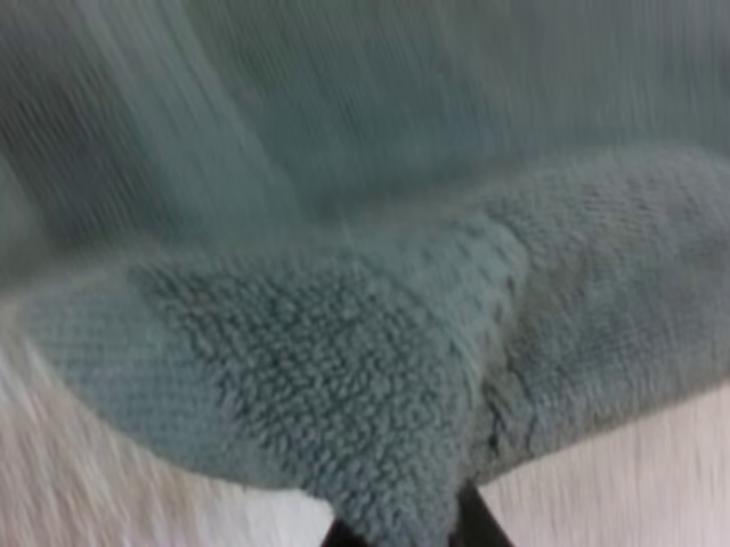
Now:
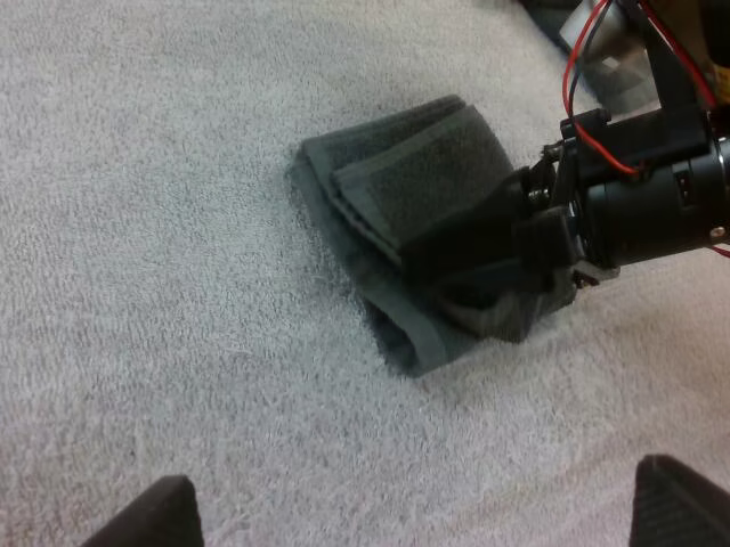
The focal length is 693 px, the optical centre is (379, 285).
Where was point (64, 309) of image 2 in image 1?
out of view
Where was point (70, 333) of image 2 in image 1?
out of view
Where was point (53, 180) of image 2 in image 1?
out of view
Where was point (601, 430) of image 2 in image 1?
out of view
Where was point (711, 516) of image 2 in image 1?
on the gripper
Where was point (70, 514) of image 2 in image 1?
out of view
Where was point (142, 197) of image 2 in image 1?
out of view
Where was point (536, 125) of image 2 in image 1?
out of view
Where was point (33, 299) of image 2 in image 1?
out of view
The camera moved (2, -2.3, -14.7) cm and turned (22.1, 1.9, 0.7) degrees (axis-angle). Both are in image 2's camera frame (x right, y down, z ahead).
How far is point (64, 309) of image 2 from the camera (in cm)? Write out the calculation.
In image 1: out of view, so can't triangulate
Depth by eye ≈ 30.3 cm
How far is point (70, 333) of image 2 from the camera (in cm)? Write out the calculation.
In image 1: out of view, so can't triangulate
Depth by eye ≈ 30.1 cm
